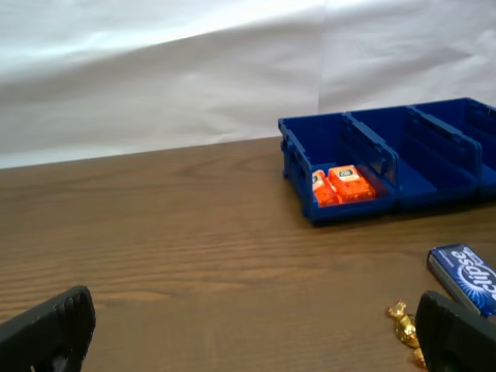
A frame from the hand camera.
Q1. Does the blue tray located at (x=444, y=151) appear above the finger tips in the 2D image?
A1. yes

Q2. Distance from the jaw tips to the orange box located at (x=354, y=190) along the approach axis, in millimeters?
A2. about 291 mm

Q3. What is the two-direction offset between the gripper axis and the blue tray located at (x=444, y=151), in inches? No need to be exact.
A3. right: 9 in / down: 3 in

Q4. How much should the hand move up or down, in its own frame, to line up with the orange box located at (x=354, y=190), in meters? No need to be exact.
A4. down: 0.11 m

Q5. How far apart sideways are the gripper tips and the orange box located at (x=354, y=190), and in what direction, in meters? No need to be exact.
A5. right: 0.11 m

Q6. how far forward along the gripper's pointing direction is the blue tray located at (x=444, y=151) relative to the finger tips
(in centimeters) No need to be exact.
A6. about 34 cm

